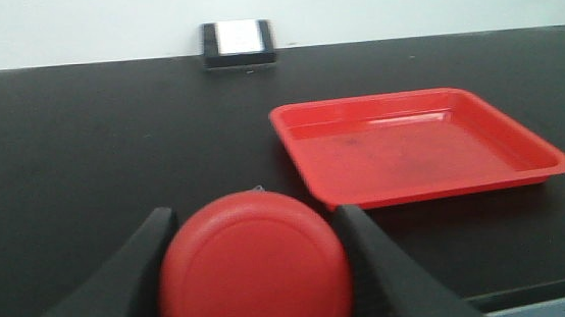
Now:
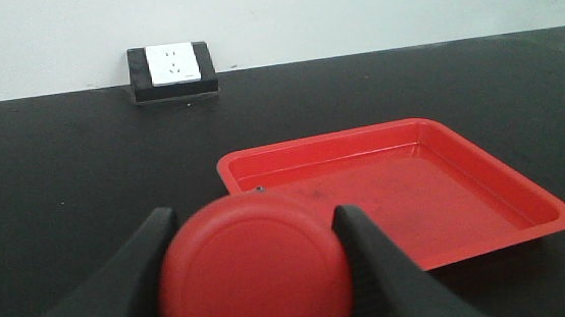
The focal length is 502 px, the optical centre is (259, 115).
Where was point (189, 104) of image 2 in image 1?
[251, 72]
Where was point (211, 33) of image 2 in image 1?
[275, 12]
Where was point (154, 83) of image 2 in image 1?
[222, 52]
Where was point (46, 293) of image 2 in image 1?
[137, 190]
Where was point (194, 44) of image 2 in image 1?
[259, 21]
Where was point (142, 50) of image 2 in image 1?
[214, 25]
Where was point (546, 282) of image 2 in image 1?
[537, 213]
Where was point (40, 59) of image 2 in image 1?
[130, 29]
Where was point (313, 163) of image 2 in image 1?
[353, 119]
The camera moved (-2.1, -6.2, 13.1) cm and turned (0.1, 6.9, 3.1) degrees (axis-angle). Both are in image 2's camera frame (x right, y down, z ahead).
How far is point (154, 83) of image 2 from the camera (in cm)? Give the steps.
Match in image 1: (222, 52)
Lens distortion: small
Corrected for the turn = (222, 52) rotated by (-0.1, -6.9, -3.1) degrees = (157, 56)
Disparity in y = 56 - 83 = -27 px
Pixels from centre = 56 - 115 = -59 px
Depth = (focal length × move down - pixels from centre × move ahead) / disparity = (502 × (-6.2) - (-59) × 13.1) / (-27) = (-3112.4 - (-772.9)) / (-27) = -2339.5 / (-27) = 86.6 cm
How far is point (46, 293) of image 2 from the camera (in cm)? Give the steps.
Match in image 1: (137, 190)
Lens distortion: small
Corrected for the turn = (137, 190) rotated by (-0.1, -6.9, -3.1) degrees = (75, 202)
Disparity in y = 202 - 293 = -91 px
Pixels from centre = 202 - 115 = 87 px
Depth = (focal length × move down - pixels from centre × move ahead) / disparity = (502 × (-6.2) - 87 × 13.1) / (-91) = (-3112.4 - 1139.7) / (-91) = -4252.1 / (-91) = 46.7 cm
